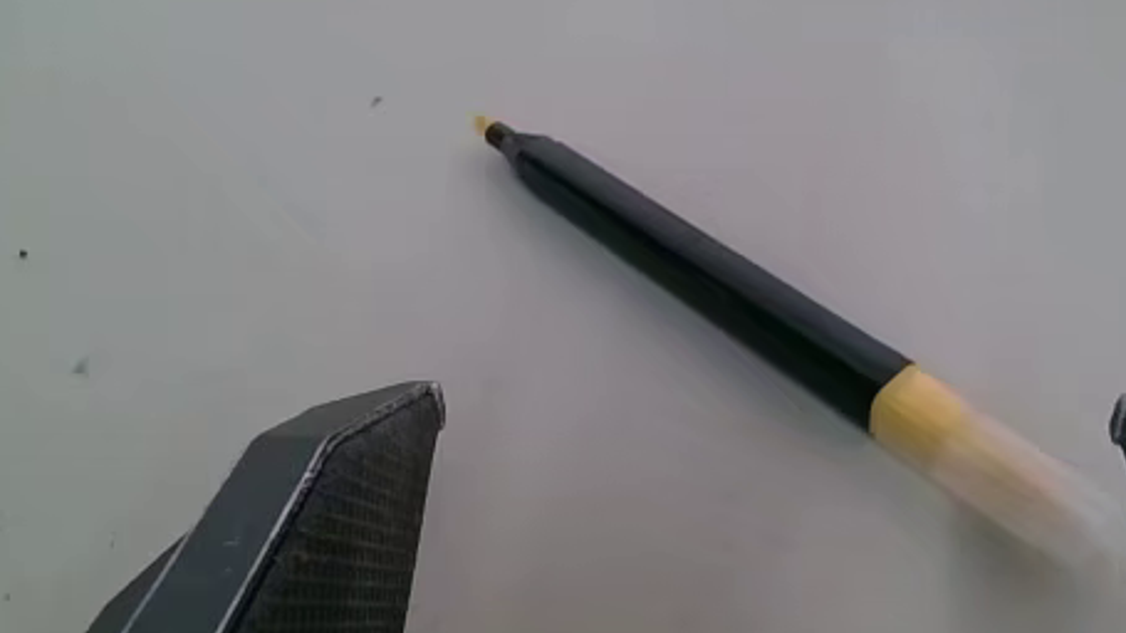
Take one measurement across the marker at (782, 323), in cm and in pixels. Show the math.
Physical size ~ 1.1 cm
Endpoints: (761, 354), (802, 296)
Size in pixels = sqrt((802 - 761)**2 + (354 - 296)**2) = 71 px
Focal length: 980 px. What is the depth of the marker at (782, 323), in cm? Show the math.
Distance = focal length * physical size / size in pixels = 980 * 1.1 / 71 = 15.2 cm
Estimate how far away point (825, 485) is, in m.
0.138
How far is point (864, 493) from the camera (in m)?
0.137
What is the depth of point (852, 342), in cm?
14.6
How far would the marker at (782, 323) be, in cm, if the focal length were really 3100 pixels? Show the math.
Distance = focal length * physical size / size in pixels = 3100 * 1.1 / 71 = 48.0 cm
